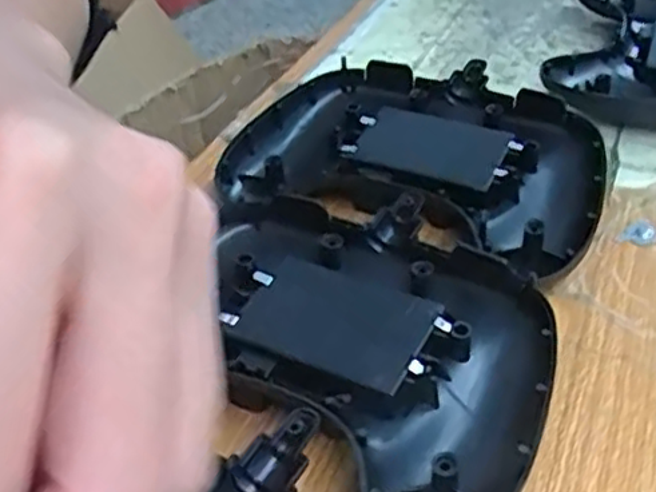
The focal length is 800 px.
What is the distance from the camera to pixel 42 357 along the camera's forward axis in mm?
108

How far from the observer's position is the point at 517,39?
37.5 centimetres

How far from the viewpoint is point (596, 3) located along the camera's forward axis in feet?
1.228

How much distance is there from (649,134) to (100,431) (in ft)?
0.833

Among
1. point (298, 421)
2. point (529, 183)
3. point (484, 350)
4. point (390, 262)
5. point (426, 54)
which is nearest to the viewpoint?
point (298, 421)

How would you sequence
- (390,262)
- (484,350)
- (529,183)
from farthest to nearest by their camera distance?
(529,183)
(390,262)
(484,350)

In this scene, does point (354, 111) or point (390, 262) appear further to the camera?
point (354, 111)

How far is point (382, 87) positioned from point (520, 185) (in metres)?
0.074

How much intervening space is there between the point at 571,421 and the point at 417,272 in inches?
2.36

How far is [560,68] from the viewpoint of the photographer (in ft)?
1.042

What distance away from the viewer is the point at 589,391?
21.1 centimetres

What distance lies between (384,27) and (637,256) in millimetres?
186

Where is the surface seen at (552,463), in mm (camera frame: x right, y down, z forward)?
(56, 54, 196)

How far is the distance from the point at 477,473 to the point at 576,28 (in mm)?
272

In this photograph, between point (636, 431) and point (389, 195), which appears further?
point (389, 195)

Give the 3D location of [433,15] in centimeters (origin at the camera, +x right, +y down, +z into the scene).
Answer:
(5.3, -11.6, 40.0)

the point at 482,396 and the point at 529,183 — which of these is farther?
the point at 529,183

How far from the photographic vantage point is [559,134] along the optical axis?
11.16 inches

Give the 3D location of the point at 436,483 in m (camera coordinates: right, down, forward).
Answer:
(0.025, 0.055, 0.185)

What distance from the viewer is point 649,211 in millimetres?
269

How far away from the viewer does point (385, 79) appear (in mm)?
313

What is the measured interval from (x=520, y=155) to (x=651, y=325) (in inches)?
3.03

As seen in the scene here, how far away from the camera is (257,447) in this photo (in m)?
0.183
